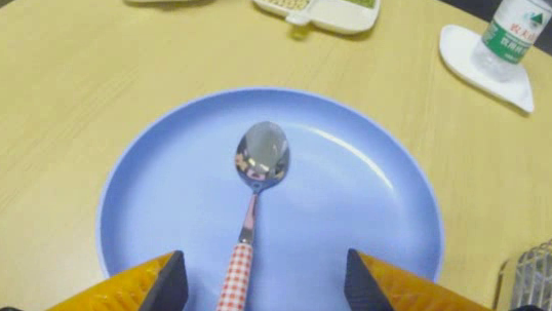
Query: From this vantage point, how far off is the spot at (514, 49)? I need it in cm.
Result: 31.0 centimeters
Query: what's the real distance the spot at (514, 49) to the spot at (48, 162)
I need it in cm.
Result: 49.5 centimeters
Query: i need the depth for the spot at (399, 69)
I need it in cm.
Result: 33.4 centimeters
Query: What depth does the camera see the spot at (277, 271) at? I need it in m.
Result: 0.190 meters
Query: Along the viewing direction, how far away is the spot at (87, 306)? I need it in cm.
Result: 9.3 centimeters
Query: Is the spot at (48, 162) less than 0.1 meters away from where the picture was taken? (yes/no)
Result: no
